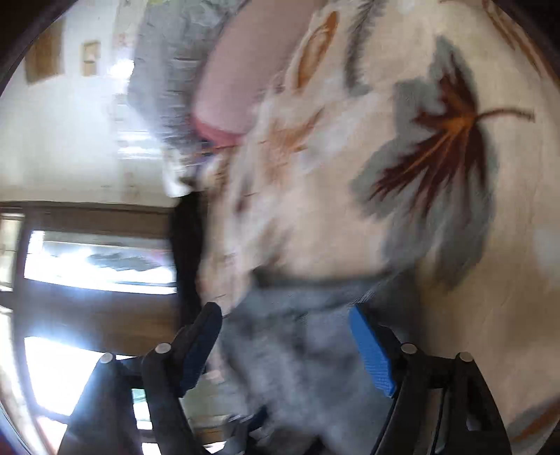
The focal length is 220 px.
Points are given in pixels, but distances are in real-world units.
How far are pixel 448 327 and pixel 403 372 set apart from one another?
5.2cm

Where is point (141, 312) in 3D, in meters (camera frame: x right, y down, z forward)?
(-0.842, 0.387, 1.033)

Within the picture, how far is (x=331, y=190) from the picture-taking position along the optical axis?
0.629 feet

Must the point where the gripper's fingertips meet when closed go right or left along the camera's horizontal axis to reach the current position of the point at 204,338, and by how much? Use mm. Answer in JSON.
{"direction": "left", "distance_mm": 39}

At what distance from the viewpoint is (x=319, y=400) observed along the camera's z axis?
0.149 m

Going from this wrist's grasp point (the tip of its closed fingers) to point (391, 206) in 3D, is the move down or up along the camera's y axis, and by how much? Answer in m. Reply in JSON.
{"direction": "up", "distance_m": 0.065}

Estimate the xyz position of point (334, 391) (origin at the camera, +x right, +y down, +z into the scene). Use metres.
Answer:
(0.040, 0.113, 0.137)

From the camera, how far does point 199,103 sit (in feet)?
1.565

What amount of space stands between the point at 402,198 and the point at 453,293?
0.070 metres

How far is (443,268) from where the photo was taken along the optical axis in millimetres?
97

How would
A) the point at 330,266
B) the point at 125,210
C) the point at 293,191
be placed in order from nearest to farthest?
the point at 330,266
the point at 293,191
the point at 125,210

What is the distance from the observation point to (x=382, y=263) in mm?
140

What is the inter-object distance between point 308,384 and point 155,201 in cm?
149.3

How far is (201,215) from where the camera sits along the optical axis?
833 millimetres

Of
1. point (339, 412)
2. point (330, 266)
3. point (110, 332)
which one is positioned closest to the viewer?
point (339, 412)

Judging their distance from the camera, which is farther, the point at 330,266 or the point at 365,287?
the point at 330,266

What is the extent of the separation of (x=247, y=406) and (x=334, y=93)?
1.468 ft

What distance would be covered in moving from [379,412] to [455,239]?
115mm

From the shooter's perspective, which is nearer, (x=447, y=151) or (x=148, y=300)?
(x=447, y=151)

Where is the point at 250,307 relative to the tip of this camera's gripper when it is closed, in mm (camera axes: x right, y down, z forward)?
(-52, 55, 186)

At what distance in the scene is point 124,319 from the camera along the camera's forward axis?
3.161ft

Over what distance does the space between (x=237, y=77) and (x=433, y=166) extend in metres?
0.504

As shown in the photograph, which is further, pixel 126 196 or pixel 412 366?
pixel 126 196

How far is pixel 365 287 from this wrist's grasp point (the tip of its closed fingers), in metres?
0.056

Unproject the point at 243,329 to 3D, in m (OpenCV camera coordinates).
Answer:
(-0.063, 0.128, 0.312)

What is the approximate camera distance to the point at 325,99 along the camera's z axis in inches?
8.00

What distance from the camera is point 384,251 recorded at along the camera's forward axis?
5.48 inches
